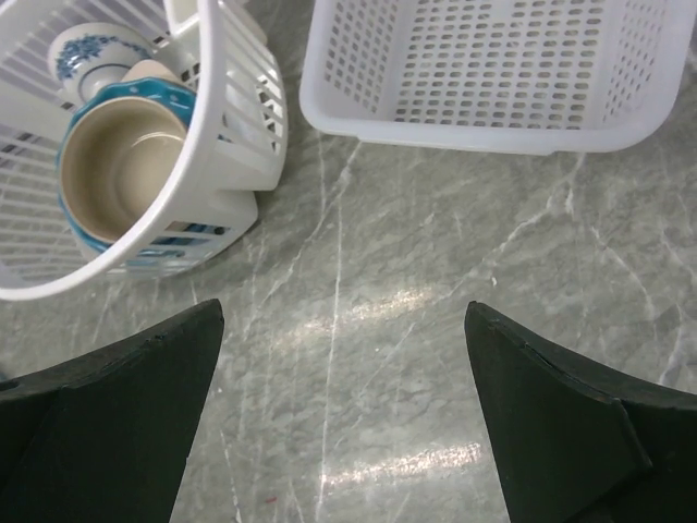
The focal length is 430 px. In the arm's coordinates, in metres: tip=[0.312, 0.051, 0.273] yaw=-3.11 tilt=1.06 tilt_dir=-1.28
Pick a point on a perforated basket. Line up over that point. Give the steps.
Perforated basket: pixel (530, 76)
Going straight down, the gripper lands at: (477, 312)
Offset right in the picture ≈ 0.056 m
Offset up in the picture ≈ 0.211 m
Picture right, in the arm's axes = (cos(yaw), sin(yaw)) = (cos(-3.11), sin(-3.11)) = (-1.000, -0.032)
Picture up, in the arm's axes = (-sin(yaw), cos(yaw)) = (0.032, -1.000)
Move = offset right × picture right + offset up × picture up = 0.056 × (-1.000, -0.032) + 0.211 × (0.032, -1.000) = (-0.049, -0.213) m
Target = tip + move = (0.312, 0.051) + (-0.049, -0.213) = (0.263, -0.162) m
Distance to move = √((-0.049)² + (-0.213)²) = 0.219 m
Already lined up (within 0.02 m)? 0.219 ≥ 0.02, so no
